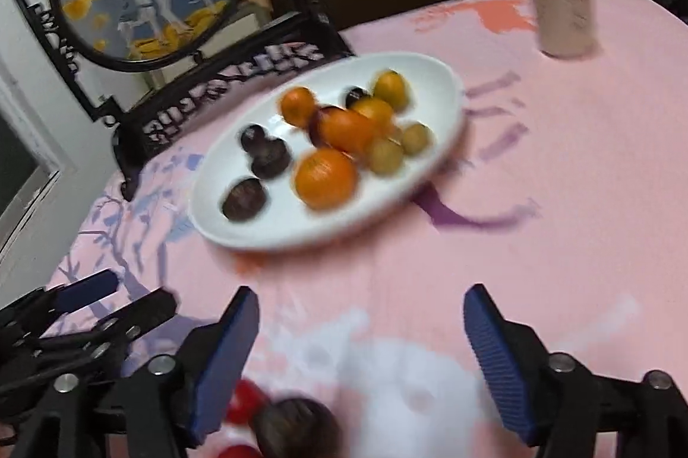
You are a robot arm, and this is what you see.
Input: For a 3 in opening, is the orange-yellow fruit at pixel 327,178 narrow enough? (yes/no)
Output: Yes
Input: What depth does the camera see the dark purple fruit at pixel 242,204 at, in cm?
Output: 28.2 cm, roughly.
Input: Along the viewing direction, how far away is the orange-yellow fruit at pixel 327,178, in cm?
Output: That's 24.6 cm.
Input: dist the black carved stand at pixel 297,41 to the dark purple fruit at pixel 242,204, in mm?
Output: About 289 mm, straight-line.
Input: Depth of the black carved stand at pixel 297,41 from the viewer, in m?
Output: Around 0.468 m.
